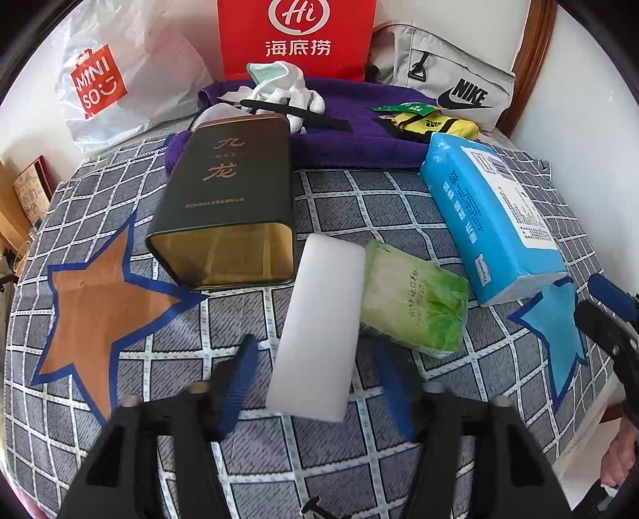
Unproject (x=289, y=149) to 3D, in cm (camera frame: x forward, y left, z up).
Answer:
(14.0, 1.7, 8.0)

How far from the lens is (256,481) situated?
3.80 inches

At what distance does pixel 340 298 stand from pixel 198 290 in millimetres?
101

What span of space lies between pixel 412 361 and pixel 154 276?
185 millimetres

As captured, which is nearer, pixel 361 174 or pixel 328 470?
pixel 328 470

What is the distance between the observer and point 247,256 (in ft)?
0.414

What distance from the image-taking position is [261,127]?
0.146 m

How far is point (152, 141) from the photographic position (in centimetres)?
23.6

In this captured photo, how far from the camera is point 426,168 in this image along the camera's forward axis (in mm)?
210

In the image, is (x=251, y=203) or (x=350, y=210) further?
(x=350, y=210)

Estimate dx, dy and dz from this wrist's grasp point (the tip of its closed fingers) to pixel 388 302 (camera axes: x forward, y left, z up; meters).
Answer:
(0.000, -0.040, 0.021)

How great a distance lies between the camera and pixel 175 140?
17.7 centimetres

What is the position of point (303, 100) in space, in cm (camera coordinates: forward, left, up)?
(24.5, 1.5, 21.8)

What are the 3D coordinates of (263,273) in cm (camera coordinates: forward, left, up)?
(14.4, 3.1, 0.2)

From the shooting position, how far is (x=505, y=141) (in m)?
0.369

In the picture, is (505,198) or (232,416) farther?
(505,198)

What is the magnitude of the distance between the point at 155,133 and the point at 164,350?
0.308 m

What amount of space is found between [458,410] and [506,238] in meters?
0.125

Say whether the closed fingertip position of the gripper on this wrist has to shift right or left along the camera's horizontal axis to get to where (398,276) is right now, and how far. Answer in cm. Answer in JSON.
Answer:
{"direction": "right", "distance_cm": 4.9}

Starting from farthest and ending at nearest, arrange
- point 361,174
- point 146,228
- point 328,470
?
point 361,174, point 146,228, point 328,470

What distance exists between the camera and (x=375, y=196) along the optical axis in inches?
8.00

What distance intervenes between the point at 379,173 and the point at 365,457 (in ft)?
0.772

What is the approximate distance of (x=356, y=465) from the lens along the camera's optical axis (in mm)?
106

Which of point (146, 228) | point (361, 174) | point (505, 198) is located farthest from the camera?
point (361, 174)

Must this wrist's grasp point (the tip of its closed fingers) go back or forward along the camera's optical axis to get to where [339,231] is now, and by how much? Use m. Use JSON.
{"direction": "forward", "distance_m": 0.054}

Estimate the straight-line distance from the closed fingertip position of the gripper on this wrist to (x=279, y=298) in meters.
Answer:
0.038

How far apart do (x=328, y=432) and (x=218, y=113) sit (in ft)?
1.014
